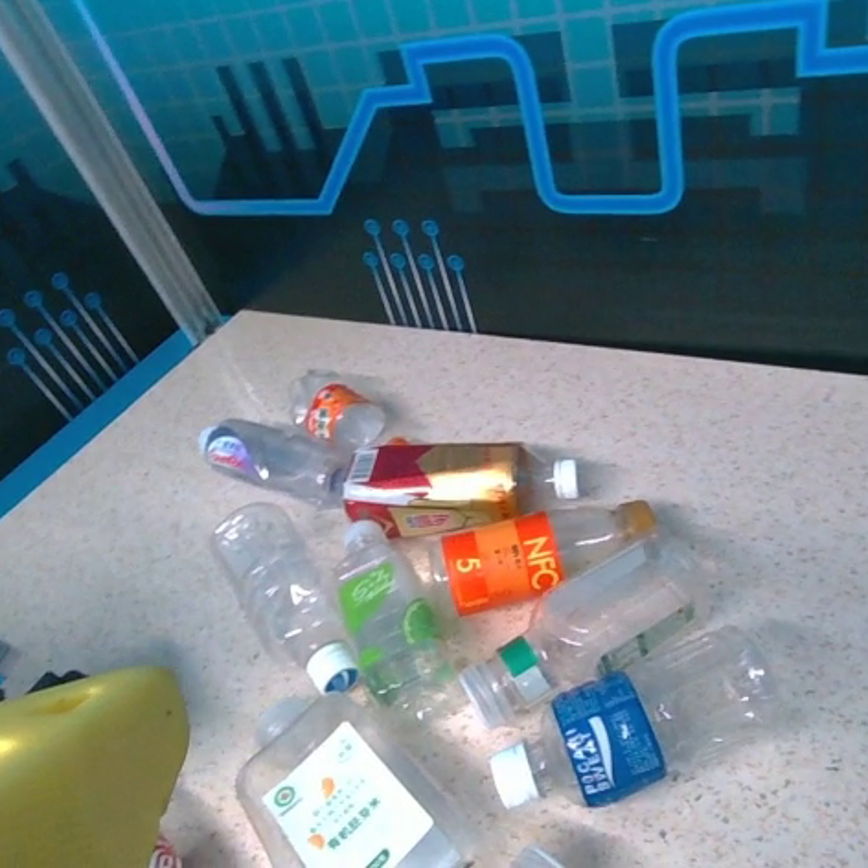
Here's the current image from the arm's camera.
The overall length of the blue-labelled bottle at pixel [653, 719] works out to 16 centimeters.
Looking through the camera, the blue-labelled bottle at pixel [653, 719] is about 38 centimeters away.
